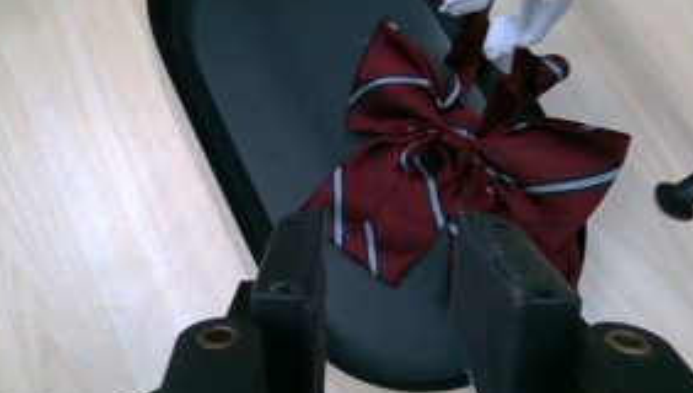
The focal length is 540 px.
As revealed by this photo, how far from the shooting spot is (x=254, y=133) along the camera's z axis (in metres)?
0.295

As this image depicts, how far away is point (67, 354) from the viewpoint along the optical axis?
0.277 m

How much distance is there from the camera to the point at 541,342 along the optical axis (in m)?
0.072

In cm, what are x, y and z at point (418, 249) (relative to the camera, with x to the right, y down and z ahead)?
(3.7, 2.7, 27.1)

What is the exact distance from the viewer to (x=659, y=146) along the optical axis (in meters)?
0.281

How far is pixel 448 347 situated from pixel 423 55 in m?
0.143

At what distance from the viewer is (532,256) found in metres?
0.083

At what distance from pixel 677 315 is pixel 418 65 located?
0.582ft

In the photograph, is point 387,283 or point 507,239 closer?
point 507,239

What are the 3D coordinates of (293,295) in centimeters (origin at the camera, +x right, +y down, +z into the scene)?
(-0.7, 1.4, 7.4)

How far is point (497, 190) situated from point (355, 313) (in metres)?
0.094

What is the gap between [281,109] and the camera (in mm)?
296

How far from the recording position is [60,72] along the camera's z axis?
0.313 metres

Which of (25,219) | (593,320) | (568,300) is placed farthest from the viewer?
(25,219)

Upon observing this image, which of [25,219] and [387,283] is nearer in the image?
[387,283]

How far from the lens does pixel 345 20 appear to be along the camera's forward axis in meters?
0.304

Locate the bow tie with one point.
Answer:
(450, 180)
